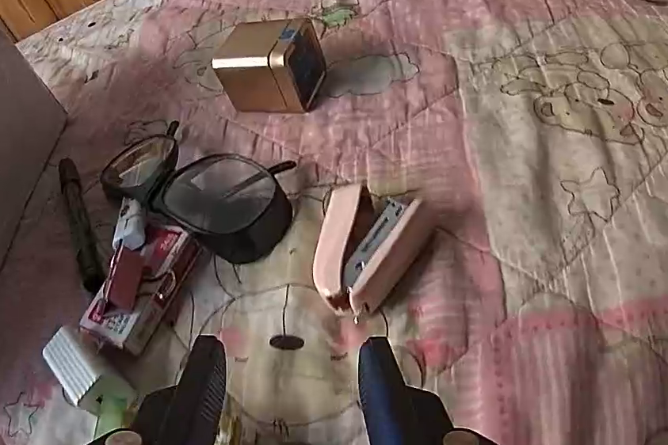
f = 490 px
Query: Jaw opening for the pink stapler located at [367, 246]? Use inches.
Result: The real-world width of the pink stapler located at [367, 246] is close to 1.6 in.
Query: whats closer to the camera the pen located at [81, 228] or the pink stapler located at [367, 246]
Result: Between the pink stapler located at [367, 246] and the pen located at [81, 228], the nearer to the camera turns out to be the pink stapler.
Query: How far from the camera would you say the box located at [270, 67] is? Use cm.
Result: The distance from the camera to the box located at [270, 67] is 27.4 cm.
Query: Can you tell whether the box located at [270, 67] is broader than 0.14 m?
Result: no
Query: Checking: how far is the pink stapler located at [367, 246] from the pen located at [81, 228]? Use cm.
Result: The distance from the pink stapler located at [367, 246] to the pen located at [81, 228] is 18.3 cm.
